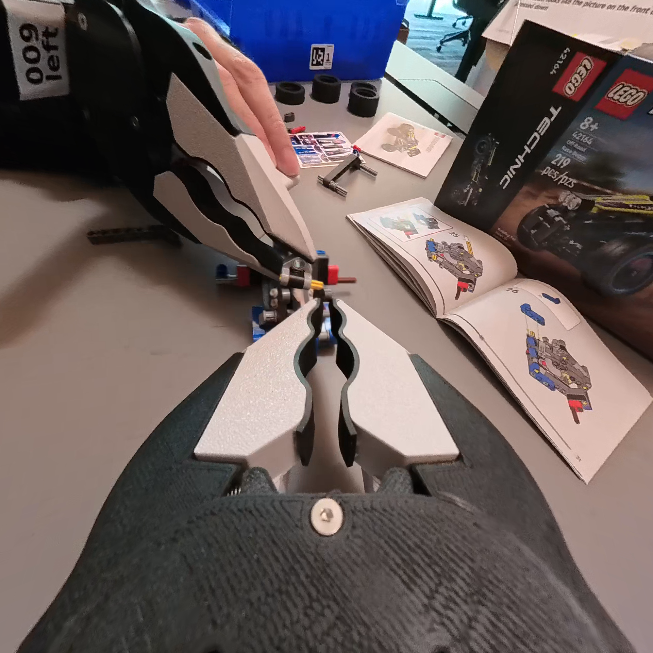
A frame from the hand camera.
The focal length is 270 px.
depth separation the spot at [171, 358] to the open paper booklet at [495, 317]: 36 mm
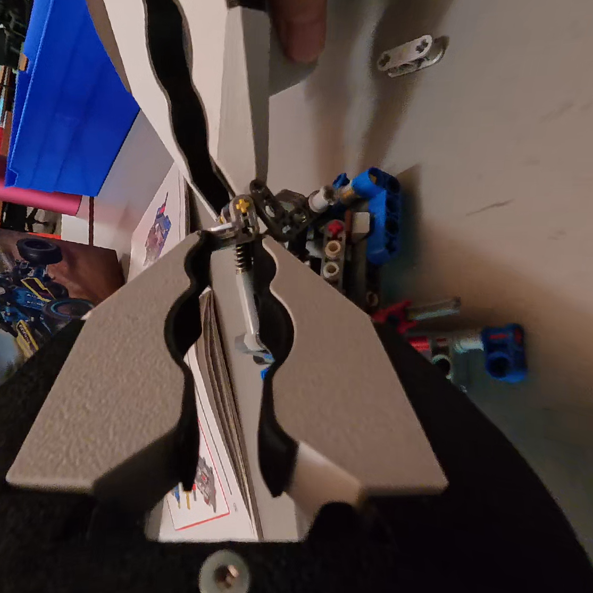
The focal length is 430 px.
depth separation the spot at [393, 339] to the grey tabletop at [546, 51]: 39 mm
